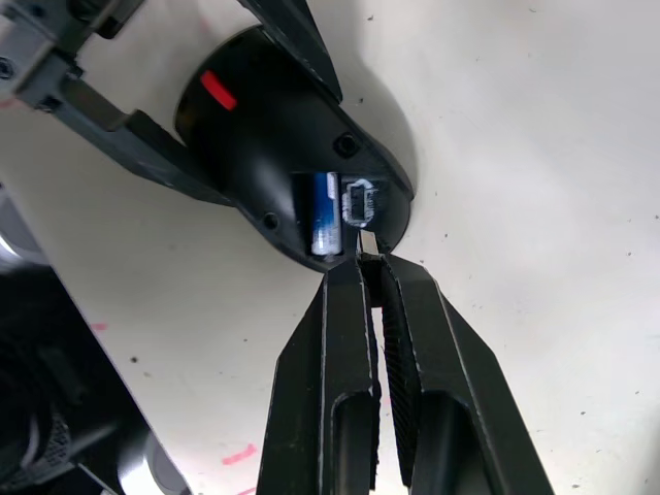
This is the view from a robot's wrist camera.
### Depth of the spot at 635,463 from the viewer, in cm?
18.3 cm

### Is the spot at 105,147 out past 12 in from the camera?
Nope

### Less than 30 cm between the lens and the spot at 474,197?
Yep

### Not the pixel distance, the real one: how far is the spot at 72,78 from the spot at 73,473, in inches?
13.6 in

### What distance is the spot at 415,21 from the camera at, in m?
0.166 m

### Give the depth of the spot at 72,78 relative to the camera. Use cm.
13.2 cm

